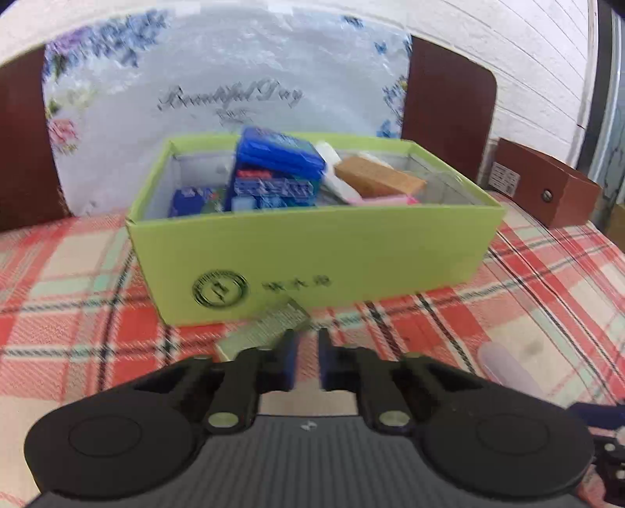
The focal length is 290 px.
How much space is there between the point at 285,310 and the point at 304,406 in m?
0.063

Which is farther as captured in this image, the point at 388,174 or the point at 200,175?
the point at 200,175

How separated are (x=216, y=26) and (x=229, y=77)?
6.7 cm

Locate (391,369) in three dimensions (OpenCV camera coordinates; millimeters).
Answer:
(27, 34, 86)

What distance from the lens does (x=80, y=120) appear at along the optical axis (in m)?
0.230

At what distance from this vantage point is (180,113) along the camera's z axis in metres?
0.278

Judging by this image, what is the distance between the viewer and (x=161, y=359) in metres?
0.165

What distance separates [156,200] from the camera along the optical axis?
0.599 ft

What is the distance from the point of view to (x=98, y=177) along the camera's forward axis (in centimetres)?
28.4

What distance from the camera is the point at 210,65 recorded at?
25.5 centimetres

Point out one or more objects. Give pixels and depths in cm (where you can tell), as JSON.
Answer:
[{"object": "blue container", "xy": [277, 172], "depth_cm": 15.7}, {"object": "brown cardboard box", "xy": [547, 188], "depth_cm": 36.5}, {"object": "tan packet", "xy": [379, 180], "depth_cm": 20.6}, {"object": "small olive-grey block", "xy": [266, 326]}, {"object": "lime-green box", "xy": [352, 258], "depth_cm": 18.5}]

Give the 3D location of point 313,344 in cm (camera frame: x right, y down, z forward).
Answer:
(0.4, 5.3, 18.8)

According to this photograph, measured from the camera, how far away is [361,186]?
0.720 ft

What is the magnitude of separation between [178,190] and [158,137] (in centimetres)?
9.2

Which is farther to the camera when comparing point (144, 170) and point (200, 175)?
point (144, 170)

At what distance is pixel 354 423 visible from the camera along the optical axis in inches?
2.38

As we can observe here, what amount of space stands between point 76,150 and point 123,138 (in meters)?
0.069

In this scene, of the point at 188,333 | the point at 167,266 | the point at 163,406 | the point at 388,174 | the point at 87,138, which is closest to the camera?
the point at 163,406
